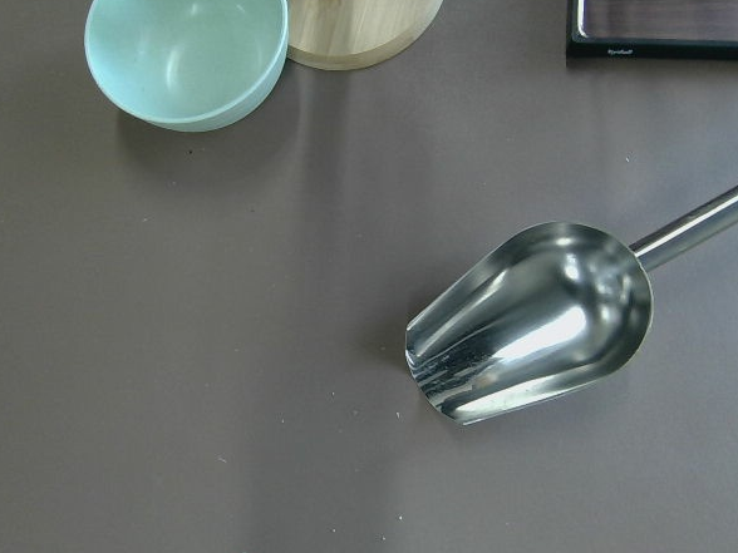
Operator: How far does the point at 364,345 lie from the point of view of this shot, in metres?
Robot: 0.383 metres
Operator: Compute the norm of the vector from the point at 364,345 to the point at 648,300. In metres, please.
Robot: 0.173 metres
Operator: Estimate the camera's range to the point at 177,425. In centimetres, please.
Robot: 38.6 centimetres
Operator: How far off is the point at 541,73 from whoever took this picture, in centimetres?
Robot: 40.1 centimetres
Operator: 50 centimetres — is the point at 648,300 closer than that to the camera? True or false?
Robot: true
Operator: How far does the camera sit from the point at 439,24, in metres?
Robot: 0.415 metres
